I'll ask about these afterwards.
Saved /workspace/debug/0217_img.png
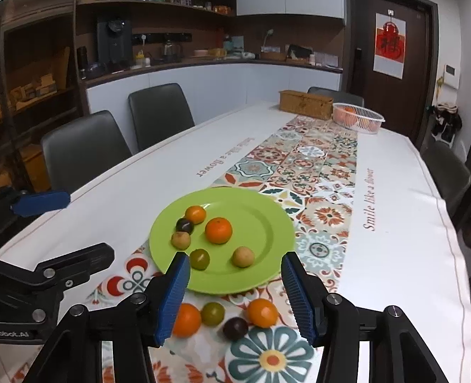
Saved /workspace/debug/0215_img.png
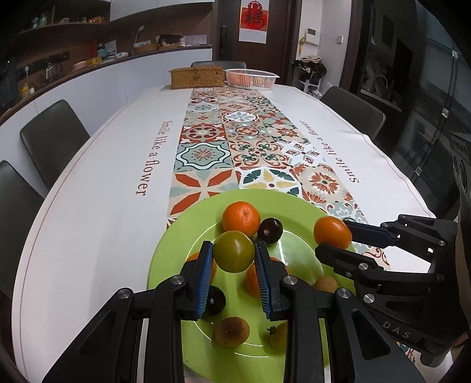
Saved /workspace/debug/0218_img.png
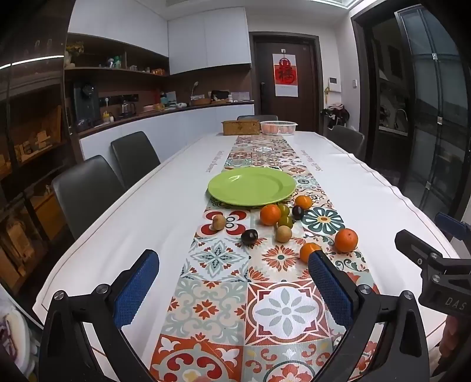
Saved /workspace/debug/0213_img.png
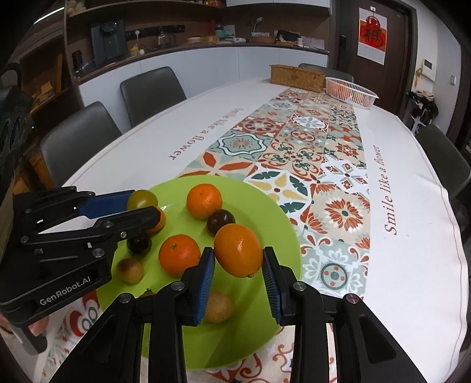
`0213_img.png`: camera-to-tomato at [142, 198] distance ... 0.137 meters.
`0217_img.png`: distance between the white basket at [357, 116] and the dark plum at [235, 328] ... 0.892 meters.
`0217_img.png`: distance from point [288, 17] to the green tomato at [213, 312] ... 2.232 meters.
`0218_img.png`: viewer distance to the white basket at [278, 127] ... 1.110 meters.
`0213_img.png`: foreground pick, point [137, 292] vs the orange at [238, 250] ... The orange at [238, 250].
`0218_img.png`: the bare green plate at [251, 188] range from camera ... 0.453 meters.
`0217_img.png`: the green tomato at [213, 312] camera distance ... 0.209 meters.
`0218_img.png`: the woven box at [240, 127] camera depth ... 1.160 meters.
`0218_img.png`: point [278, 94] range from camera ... 2.184 meters.
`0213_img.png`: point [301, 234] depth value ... 0.194 meters.
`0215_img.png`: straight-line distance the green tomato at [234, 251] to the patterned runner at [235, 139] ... 0.296 meters.
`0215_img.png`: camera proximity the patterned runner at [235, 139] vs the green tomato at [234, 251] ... The green tomato.
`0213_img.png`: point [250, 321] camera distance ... 0.123 meters.
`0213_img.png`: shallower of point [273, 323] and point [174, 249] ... Point [273, 323].
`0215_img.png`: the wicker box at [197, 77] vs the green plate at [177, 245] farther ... The wicker box.
